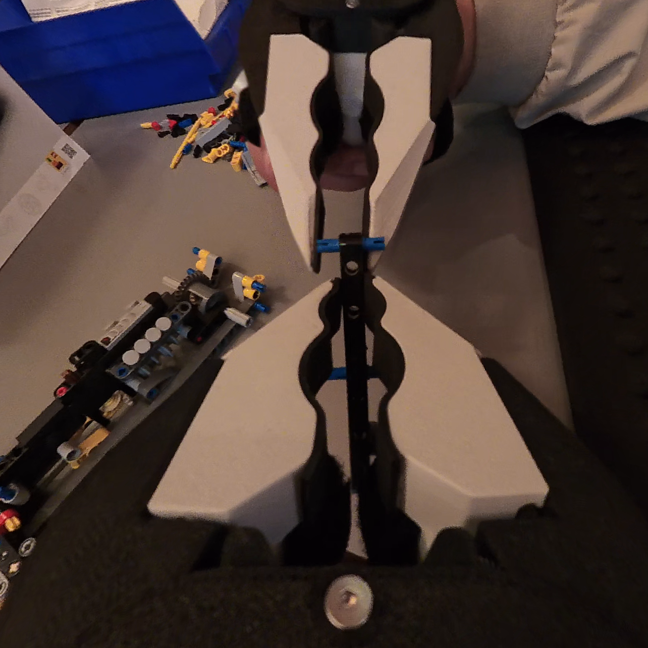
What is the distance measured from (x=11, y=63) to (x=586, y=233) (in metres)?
0.59

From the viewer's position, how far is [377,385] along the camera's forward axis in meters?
0.22

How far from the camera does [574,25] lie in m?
0.24

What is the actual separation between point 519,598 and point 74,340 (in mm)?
321

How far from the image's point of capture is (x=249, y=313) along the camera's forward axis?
0.28 meters

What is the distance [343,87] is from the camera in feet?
0.62

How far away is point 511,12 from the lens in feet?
0.79

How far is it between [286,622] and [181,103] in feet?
1.84

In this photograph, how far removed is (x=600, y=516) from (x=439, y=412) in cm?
3.0

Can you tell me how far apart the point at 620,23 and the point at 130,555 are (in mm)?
348

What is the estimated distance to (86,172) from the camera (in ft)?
1.46

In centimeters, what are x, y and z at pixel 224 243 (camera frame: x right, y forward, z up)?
(-7.5, 32.4, 6.3)

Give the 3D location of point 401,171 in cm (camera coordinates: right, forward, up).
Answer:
(3.0, 14.8, 5.7)

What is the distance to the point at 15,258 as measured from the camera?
0.38 m

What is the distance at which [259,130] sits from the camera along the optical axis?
0.686ft

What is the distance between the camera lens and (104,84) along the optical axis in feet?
1.58

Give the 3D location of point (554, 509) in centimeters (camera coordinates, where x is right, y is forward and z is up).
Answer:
(3.7, 6.1, -2.9)

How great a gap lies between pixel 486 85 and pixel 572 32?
5.5 cm
